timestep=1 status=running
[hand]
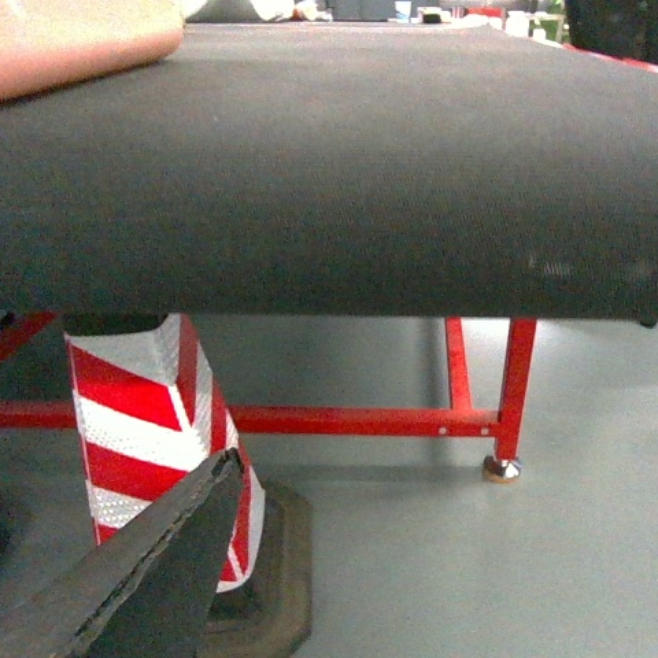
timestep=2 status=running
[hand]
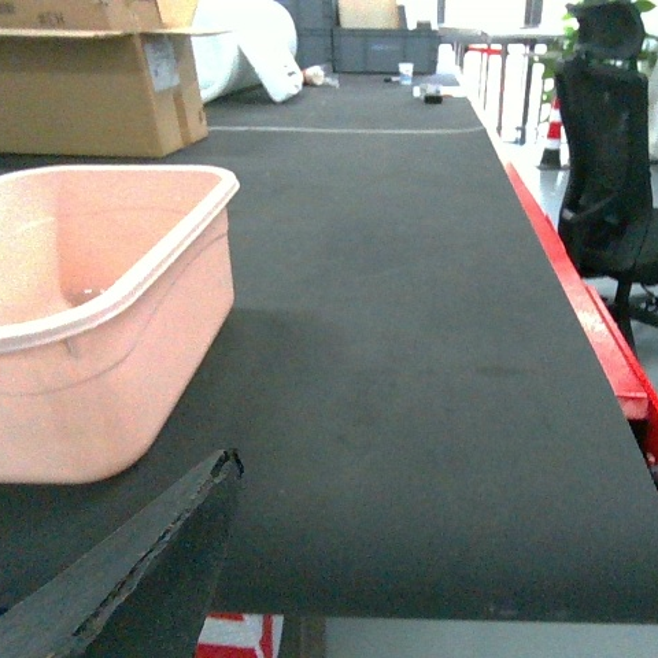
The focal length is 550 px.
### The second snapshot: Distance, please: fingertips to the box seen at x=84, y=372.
29.6 centimeters

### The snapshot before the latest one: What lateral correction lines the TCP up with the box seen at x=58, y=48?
19.8 centimeters left

